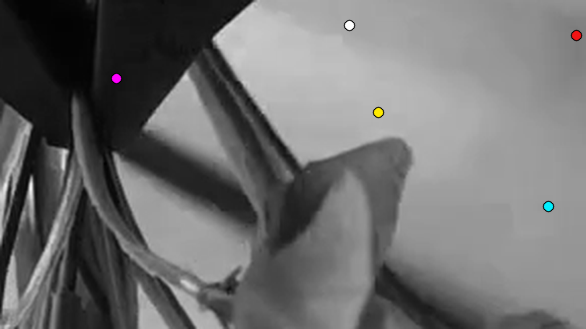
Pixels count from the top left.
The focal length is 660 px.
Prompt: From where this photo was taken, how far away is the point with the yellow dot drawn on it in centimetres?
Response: 34.3 cm.

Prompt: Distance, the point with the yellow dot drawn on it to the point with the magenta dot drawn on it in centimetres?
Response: 27.4 cm.

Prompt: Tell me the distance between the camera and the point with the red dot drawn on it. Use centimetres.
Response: 29.9 cm.

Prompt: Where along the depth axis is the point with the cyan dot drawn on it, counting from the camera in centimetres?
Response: 31.5 cm.

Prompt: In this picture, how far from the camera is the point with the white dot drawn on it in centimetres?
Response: 34.3 cm.

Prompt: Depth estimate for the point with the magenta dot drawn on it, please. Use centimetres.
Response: 7.7 cm.

